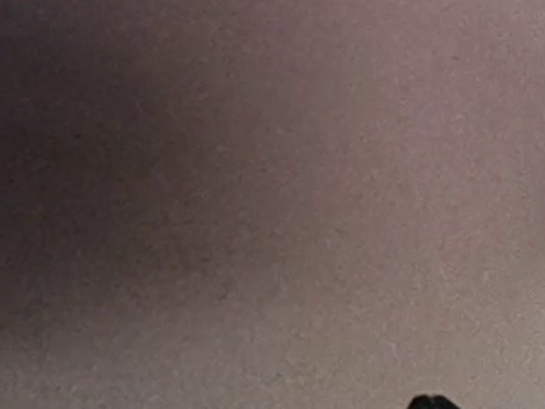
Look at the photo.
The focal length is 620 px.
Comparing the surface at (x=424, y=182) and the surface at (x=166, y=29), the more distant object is the surface at (x=424, y=182).
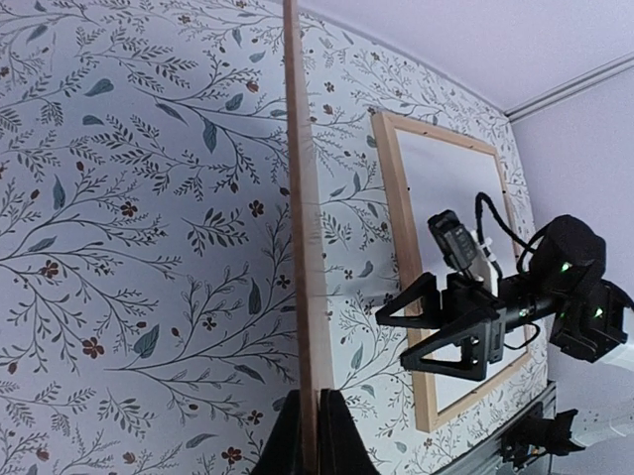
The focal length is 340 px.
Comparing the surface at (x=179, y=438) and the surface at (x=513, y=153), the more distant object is the surface at (x=513, y=153).
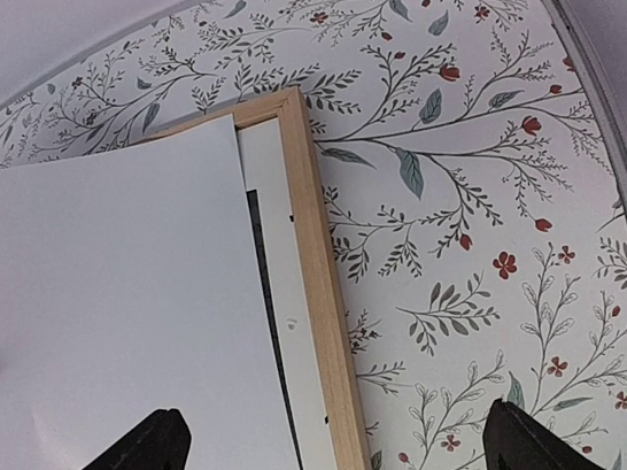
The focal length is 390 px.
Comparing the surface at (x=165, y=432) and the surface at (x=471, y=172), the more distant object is the surface at (x=471, y=172).
